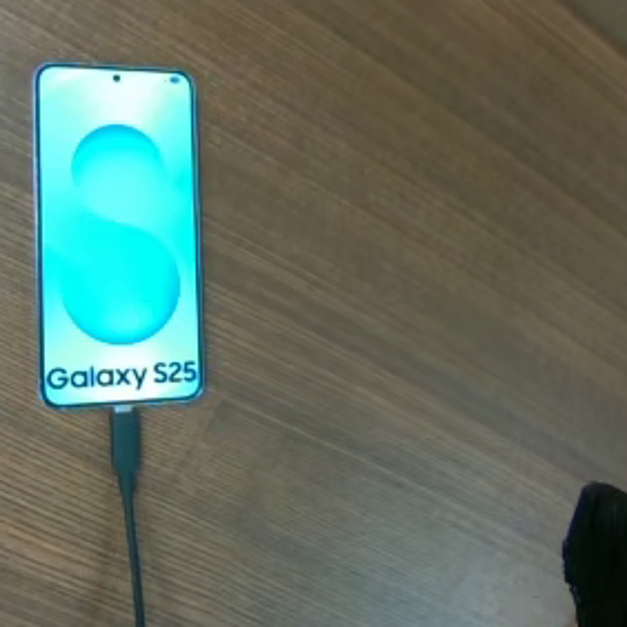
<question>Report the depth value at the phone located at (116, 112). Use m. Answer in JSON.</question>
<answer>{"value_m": 0.320}</answer>
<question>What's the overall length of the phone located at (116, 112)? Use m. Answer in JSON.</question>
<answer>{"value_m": 0.148}</answer>
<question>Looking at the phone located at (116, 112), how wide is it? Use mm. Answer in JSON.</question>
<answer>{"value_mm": 71}</answer>
